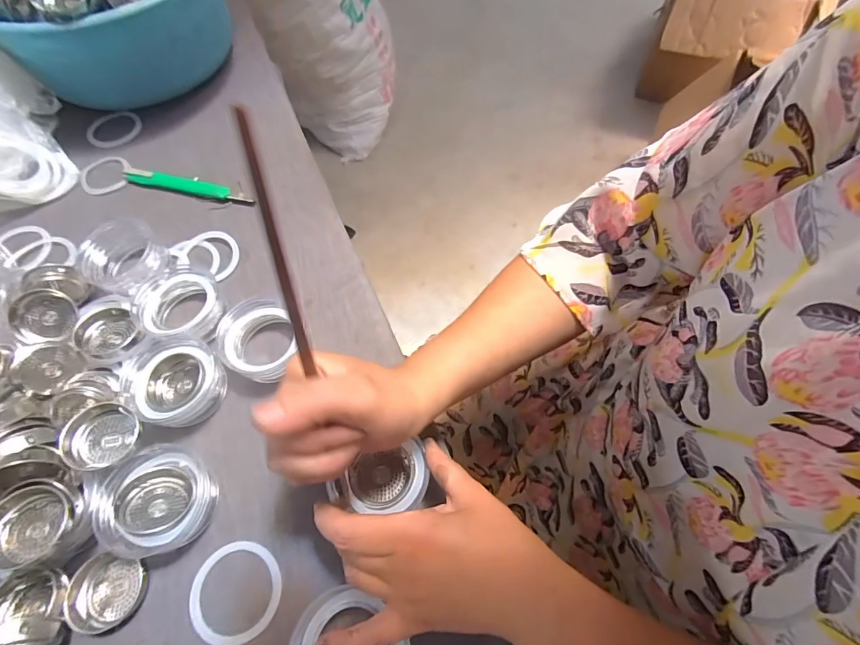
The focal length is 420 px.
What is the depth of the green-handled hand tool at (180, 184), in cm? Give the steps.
Opposite edges: (123, 173), (254, 200)
Actual size parallel to the image plane ~ 14.1 cm
Size in pixels = sqrt((254 - 123)**2 + (200 - 173)**2) = 134 px
Depth = focal length * actual size / size in pixels = 420 * 14.1 / 134 = 44.2 cm
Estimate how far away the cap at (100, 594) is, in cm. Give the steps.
Opposite edges: (65, 594), (145, 594)
Actual size parallel to the image plane ~ 5.2 cm
Size in pixels = 145 - 65 = 80 px
Depth = focal length * actual size / size in pixels = 420 * 5.2 / 80 = 27.3 cm
